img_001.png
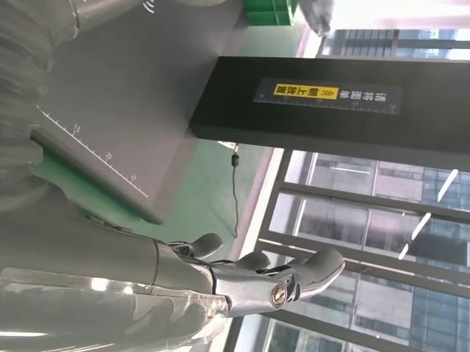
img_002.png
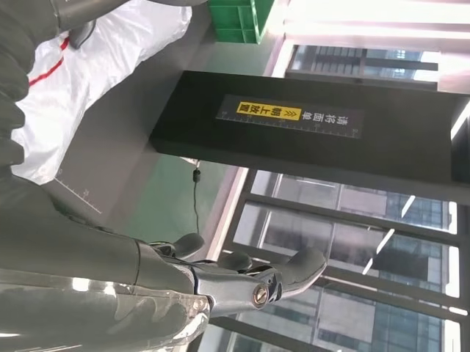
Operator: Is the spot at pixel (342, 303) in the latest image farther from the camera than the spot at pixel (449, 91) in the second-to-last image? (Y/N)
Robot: Y.
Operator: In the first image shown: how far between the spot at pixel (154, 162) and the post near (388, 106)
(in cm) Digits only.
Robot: 28.5
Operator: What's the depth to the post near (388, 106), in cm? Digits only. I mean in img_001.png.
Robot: 36.0
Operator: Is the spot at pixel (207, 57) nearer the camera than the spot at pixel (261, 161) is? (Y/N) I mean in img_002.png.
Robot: N.
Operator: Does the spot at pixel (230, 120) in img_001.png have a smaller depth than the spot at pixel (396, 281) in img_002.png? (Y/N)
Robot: Y.
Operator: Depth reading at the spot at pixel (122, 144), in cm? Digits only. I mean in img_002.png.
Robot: 37.5
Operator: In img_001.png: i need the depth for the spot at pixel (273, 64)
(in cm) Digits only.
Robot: 45.0
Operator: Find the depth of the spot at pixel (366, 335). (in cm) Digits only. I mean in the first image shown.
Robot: 205.7
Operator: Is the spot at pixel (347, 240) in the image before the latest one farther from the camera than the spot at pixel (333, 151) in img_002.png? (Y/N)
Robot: Y.
